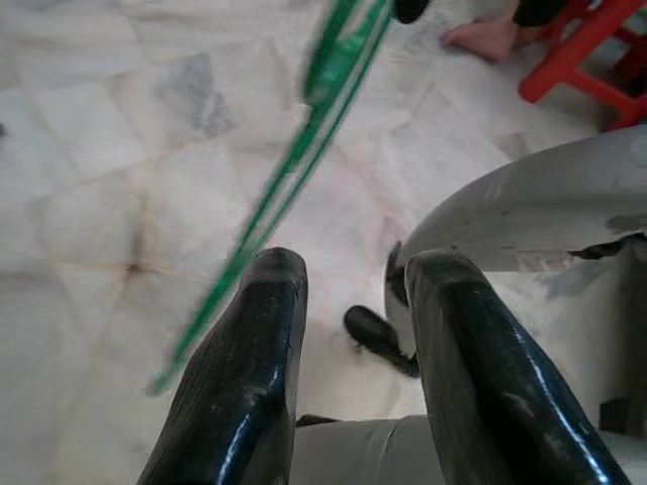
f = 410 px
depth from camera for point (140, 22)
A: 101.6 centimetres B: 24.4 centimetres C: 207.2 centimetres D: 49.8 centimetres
A: 101.6 centimetres
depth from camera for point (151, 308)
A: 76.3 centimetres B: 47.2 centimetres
A: 76.3 centimetres
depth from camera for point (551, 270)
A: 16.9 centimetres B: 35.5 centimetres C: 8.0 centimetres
B: 35.5 centimetres
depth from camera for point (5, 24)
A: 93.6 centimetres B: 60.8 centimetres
A: 93.6 centimetres
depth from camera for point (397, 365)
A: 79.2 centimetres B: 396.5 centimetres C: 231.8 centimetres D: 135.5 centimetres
A: 79.2 centimetres
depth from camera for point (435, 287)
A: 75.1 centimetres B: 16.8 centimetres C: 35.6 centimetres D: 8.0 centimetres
D: 8.0 centimetres
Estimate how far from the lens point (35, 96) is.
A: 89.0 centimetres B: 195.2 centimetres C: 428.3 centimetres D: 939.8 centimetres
A: 89.0 centimetres
